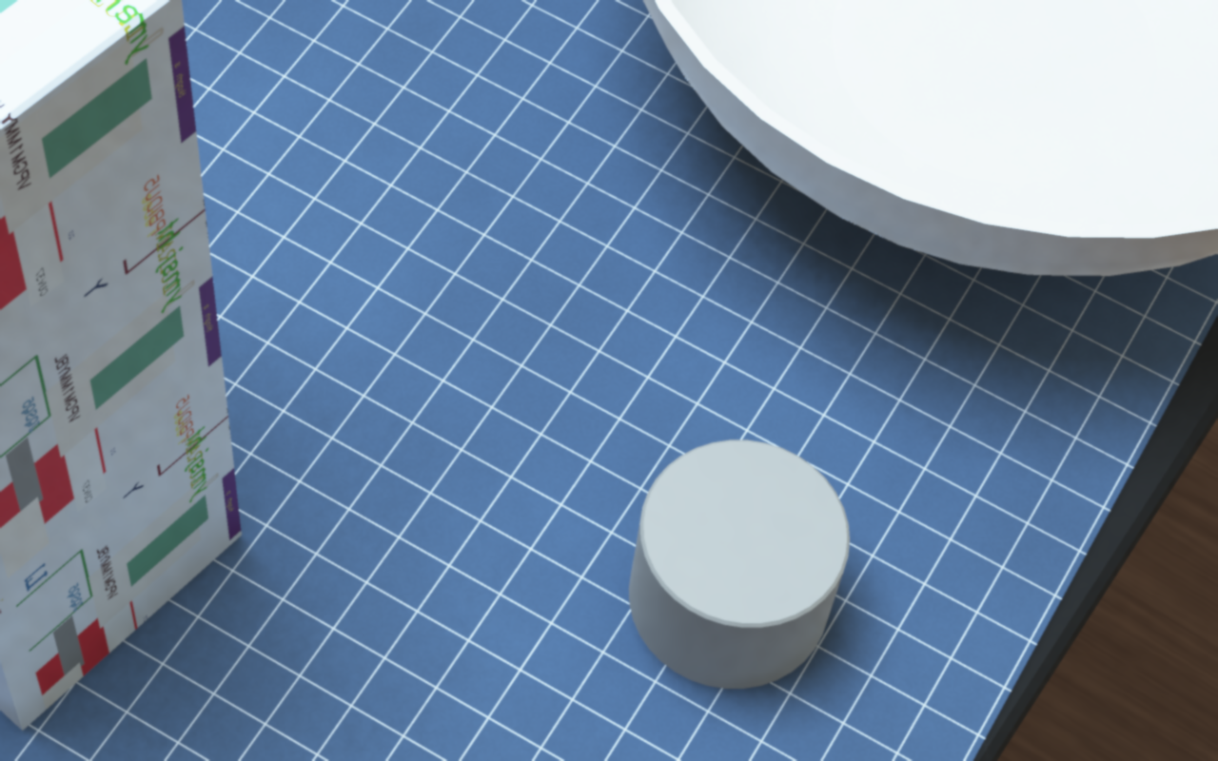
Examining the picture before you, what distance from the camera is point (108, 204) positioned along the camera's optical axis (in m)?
0.407

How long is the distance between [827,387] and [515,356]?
0.068m

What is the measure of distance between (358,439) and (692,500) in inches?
3.12

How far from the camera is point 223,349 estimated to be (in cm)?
55.9

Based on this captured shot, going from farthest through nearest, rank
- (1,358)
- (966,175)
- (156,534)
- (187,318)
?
(966,175), (156,534), (187,318), (1,358)

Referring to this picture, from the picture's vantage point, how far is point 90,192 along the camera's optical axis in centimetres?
40.1

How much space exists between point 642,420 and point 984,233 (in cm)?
8.9

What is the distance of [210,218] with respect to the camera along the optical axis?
1.889 feet

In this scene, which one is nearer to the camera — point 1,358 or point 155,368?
point 1,358

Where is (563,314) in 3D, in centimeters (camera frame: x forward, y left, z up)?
(56.9, 1.0, 1.4)

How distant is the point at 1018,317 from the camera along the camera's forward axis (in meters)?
0.577

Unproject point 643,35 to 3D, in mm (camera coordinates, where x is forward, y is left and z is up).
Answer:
(610, -8, 81)

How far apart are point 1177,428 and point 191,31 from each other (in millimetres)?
241

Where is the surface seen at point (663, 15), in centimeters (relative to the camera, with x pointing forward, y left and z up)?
(53.0, -1.1, 7.4)

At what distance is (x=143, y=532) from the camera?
49.6 cm

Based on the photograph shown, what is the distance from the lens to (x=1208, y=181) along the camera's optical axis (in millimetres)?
584

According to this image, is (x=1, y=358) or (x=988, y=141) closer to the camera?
(x=1, y=358)

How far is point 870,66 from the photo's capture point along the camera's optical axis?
0.605 m

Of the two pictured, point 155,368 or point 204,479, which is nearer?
point 155,368

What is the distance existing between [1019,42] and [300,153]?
17.1 centimetres

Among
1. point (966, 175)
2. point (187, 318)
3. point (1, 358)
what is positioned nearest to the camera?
point (1, 358)

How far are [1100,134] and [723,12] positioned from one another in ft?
0.301

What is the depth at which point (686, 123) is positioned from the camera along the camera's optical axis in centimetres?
59.8
